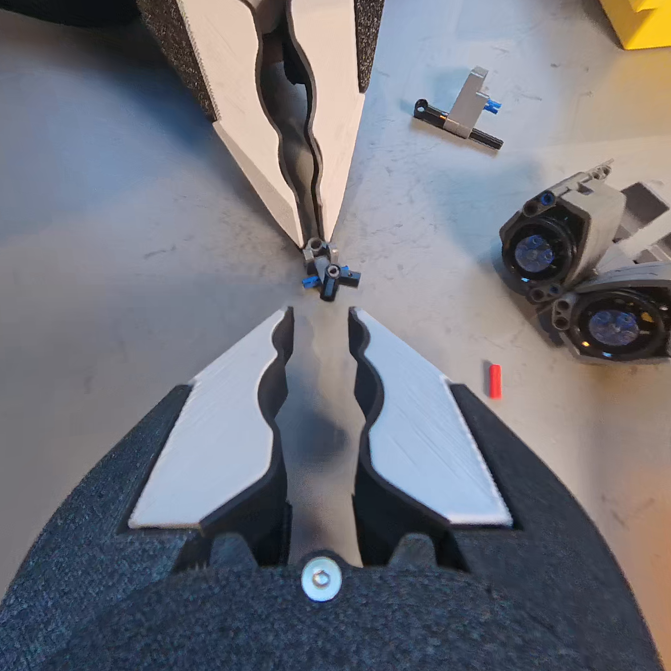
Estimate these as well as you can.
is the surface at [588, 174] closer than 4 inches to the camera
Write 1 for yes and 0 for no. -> 0
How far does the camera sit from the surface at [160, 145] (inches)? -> Around 8.0 inches.
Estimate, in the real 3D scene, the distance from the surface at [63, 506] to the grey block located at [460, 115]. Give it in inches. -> Around 9.6 inches.
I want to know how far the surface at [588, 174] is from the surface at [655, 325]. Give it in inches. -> Around 3.0 inches.
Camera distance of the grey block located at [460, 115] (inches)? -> Around 8.2 inches.
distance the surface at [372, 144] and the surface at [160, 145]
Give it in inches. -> Around 4.7 inches.
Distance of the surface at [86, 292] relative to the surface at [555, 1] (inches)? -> Around 13.8 inches.
